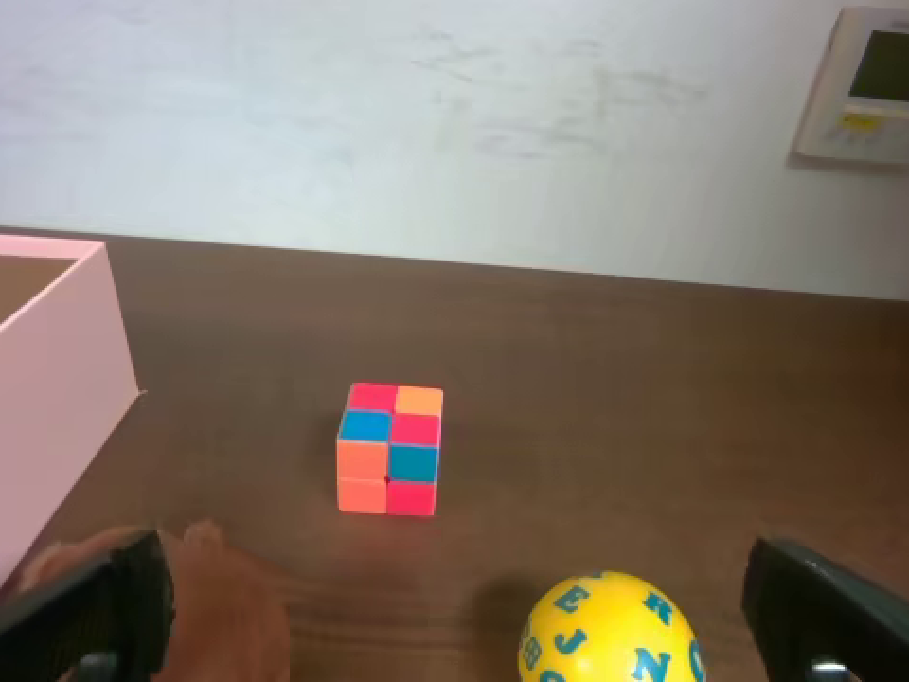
From the viewpoint of someone facing the lens, which side is the yellow letter ball on when compared to the colour cube located at (x=389, y=436), right or left?
1: left 2: right
Answer:
1
Looking from the camera, where would a wedge on the colour cube located at (x=389, y=436) stop it from drifting sideways into the yellow letter ball, right or left?
1: left 2: right
Answer:
2
Of the colour cube located at (x=389, y=436) and the yellow letter ball, is the yellow letter ball the one that isn't nearer the camera?
1: no 2: yes
Answer:
1
